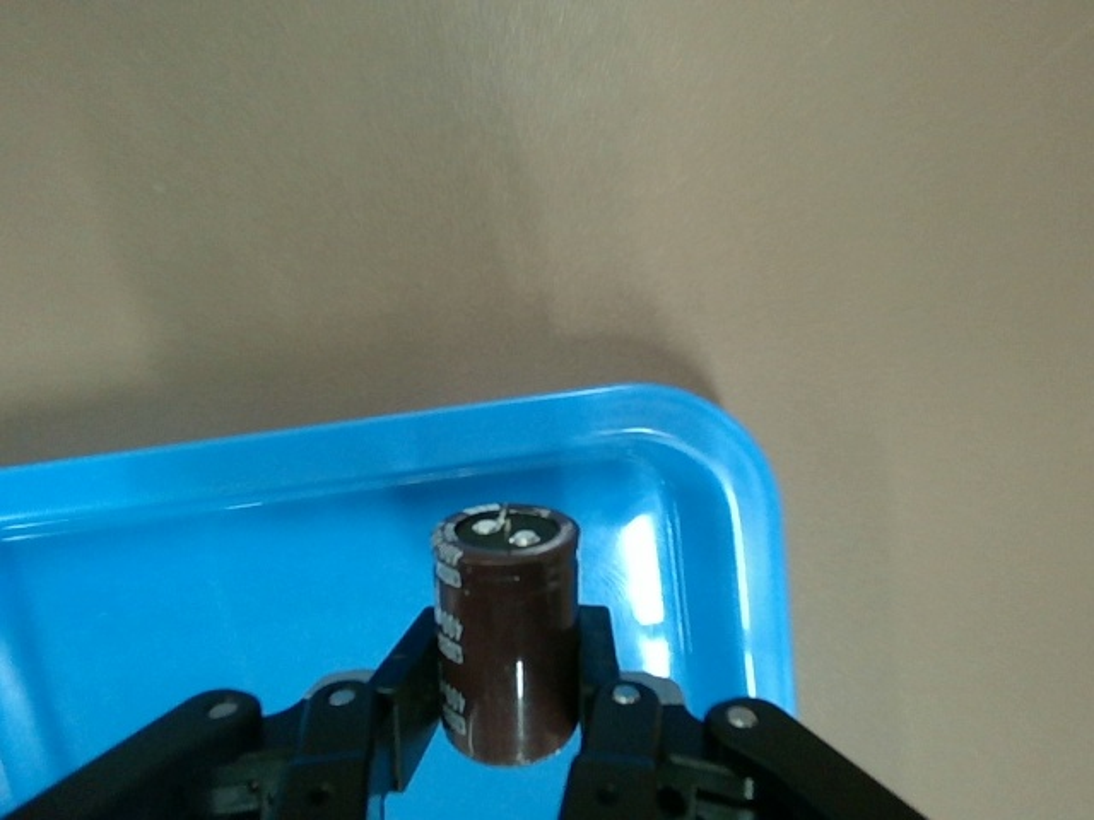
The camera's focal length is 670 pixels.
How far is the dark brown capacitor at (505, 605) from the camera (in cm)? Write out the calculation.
Actual span: about 5.1 cm
Edges: (504, 504), (507, 764)
Span in the image = sqrt((507 - 504)^2 + (764 - 504)^2) = 260 px
Distance = focal length * actual span / span in the image = 670 * 5.1 / 260 = 13.1 cm
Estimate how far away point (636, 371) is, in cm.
18.5
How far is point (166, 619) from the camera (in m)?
0.194
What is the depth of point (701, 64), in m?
0.171
